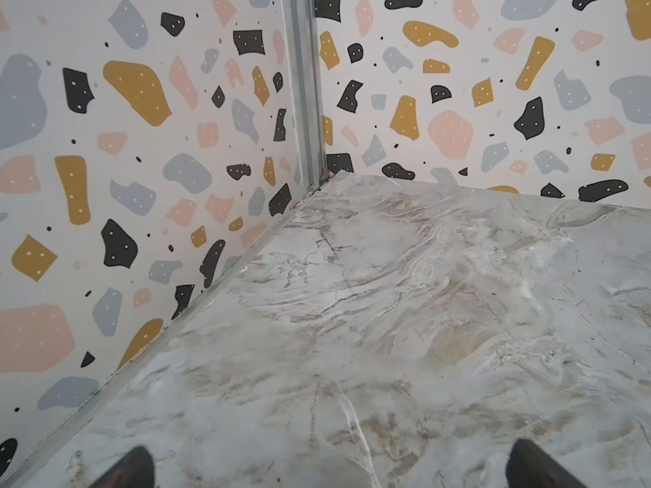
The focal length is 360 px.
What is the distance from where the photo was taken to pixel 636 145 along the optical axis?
0.376 meters

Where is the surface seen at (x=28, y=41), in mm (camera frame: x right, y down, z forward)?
(-199, -126, 250)

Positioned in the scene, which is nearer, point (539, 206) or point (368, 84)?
point (539, 206)

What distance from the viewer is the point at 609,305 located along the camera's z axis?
11.29 inches

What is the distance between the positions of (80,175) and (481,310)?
1.108ft

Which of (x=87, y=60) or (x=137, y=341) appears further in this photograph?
(x=137, y=341)

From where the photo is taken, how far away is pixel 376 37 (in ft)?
1.466

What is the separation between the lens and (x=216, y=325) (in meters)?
0.306

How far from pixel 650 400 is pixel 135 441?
329 mm

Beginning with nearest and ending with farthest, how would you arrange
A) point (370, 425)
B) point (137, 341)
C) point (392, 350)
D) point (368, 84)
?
point (370, 425) < point (392, 350) < point (137, 341) < point (368, 84)

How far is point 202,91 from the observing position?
14.97 inches

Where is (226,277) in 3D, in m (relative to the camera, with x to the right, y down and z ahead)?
(-0.099, 0.033, 0.360)

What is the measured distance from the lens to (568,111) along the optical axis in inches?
15.40

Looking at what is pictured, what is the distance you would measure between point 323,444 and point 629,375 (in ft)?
0.683

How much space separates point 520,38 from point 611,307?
0.880 ft

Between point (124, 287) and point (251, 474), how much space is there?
0.210m

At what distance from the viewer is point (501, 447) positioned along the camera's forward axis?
8.03 inches

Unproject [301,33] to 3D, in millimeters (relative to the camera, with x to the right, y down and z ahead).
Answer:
(-30, -247, 467)

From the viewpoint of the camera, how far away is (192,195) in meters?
0.391

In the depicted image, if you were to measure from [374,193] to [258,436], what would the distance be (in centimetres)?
33.3

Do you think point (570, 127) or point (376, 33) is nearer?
point (570, 127)

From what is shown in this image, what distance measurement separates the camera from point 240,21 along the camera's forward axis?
40.7 centimetres

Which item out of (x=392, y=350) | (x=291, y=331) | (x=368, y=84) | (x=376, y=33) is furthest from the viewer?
(x=368, y=84)
